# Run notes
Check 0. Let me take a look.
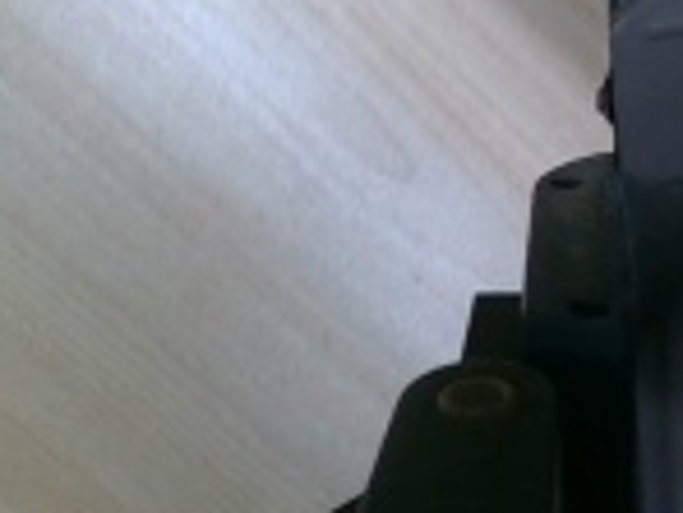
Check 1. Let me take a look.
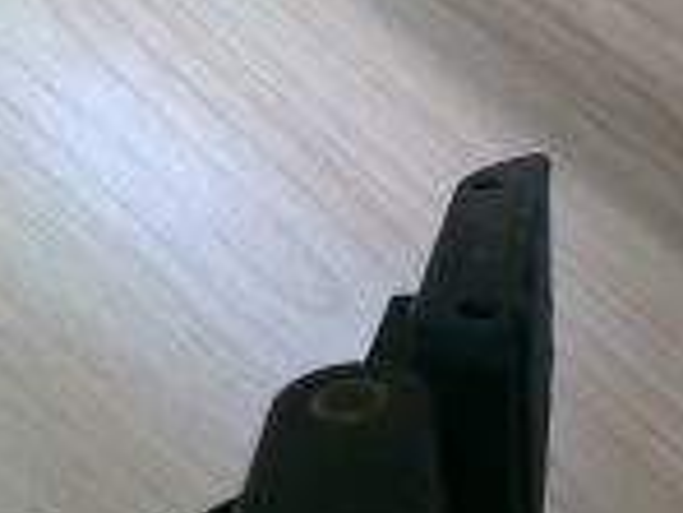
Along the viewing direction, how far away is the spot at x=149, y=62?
17.0 cm.
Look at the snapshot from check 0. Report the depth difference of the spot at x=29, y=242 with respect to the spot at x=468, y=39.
3.8 cm.
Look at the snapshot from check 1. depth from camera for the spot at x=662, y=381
15.0 cm.
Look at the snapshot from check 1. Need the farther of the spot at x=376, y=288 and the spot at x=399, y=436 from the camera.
The spot at x=376, y=288.
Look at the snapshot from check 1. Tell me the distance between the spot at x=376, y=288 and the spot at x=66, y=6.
6.7 cm.
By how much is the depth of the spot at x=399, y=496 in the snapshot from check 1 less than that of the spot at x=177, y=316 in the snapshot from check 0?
17.3 cm.
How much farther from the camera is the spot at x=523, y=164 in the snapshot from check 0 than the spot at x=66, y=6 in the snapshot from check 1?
3.3 cm.
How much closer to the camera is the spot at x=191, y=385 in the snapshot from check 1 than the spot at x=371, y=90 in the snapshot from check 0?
3.9 cm.
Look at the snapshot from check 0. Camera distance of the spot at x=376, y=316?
22.3 cm.
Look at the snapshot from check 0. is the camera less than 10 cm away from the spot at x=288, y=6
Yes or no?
No.
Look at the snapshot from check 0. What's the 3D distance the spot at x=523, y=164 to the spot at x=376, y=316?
4.7 cm.
